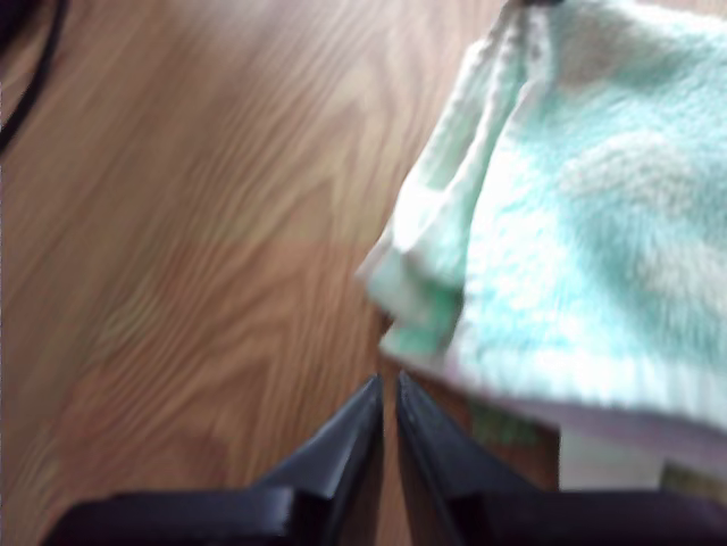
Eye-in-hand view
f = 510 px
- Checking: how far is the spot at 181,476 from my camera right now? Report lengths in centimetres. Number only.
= 17.2
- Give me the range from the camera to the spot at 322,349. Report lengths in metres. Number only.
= 0.179
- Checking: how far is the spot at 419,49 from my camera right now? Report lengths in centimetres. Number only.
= 20.9
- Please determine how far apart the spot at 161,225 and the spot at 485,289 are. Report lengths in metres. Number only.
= 0.128
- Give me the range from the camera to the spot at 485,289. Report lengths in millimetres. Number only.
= 143
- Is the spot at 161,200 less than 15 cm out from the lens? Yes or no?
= No
